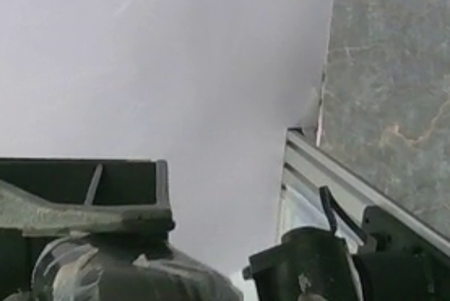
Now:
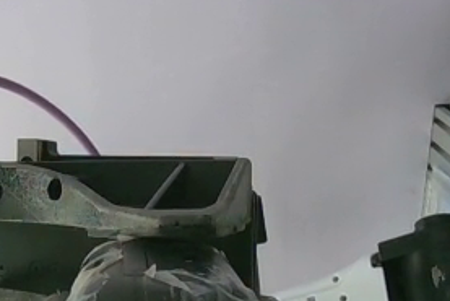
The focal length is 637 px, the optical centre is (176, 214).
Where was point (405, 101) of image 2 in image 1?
[261, 124]
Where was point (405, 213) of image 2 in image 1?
[260, 231]
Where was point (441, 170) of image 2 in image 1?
[294, 188]
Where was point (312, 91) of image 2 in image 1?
[176, 112]
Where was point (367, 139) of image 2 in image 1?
[227, 159]
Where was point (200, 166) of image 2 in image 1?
[119, 168]
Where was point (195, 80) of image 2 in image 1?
[61, 97]
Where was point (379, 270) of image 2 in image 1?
[251, 282]
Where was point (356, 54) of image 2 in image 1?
[217, 78]
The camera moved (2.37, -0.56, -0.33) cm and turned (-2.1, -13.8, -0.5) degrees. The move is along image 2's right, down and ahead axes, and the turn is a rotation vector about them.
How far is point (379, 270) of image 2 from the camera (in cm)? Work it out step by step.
Match in image 1: (251, 282)
Lens distortion: small
Without the rotation = (251, 282) rotated by (2.1, 13.8, 0.5) degrees = (413, 263)
Disparity in x = 413 - 379 = 34 px
Pixels from centre = 413 - 176 = 237 px
Depth = (focal length * move right - pixels from centre * move ahead) / disparity = (637 * 2.37 - 237 * (-0.33)) / 34 = (1509.69 - (-78.21)) / 34 = 1587.9 / 34 = 46.7 cm
